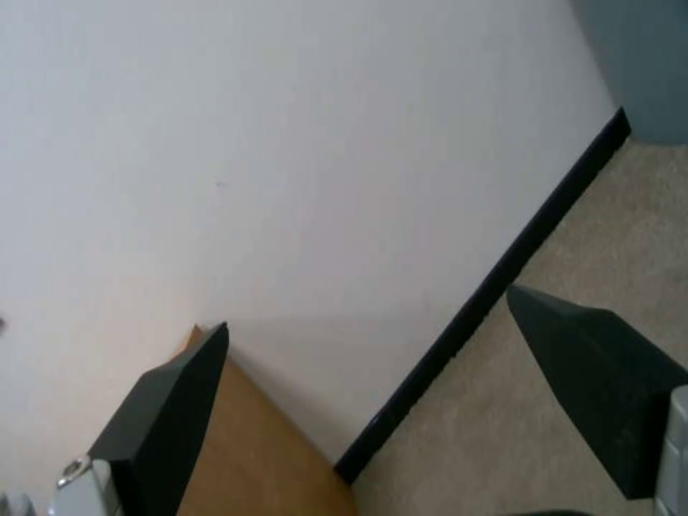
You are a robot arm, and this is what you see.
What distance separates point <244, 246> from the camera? about 64.1 cm
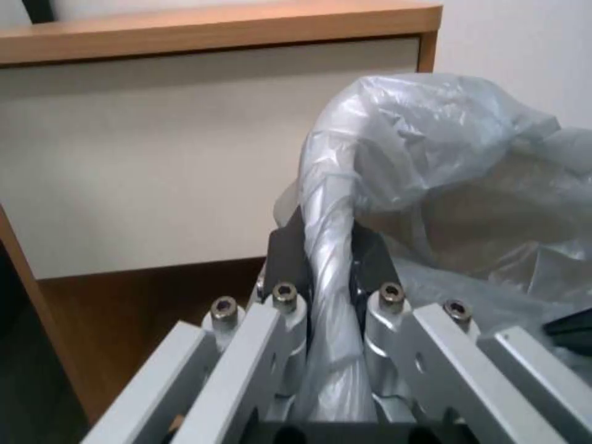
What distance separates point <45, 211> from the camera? about 25.5 cm
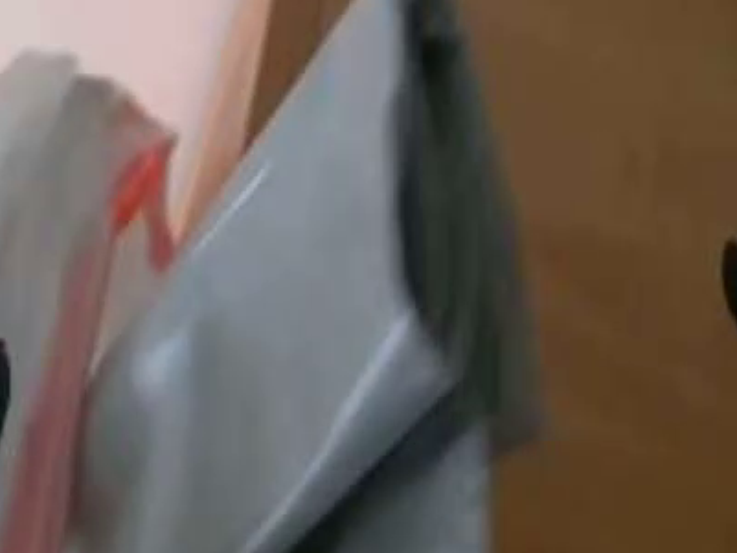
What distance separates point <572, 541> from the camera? about 17.2 cm
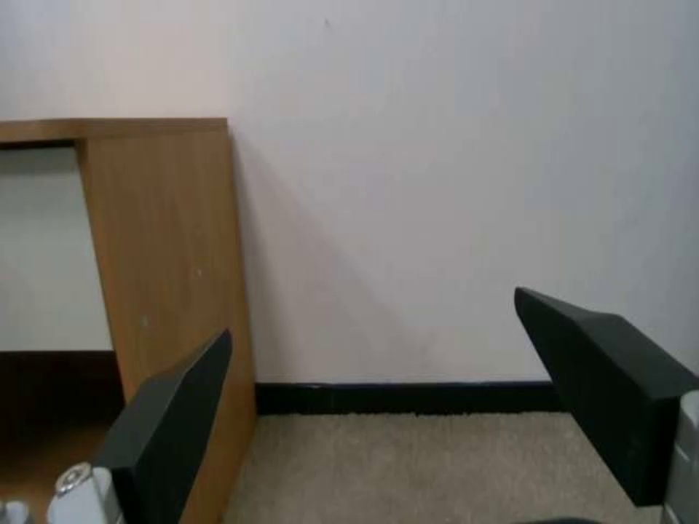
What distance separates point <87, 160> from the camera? about 30.2 cm
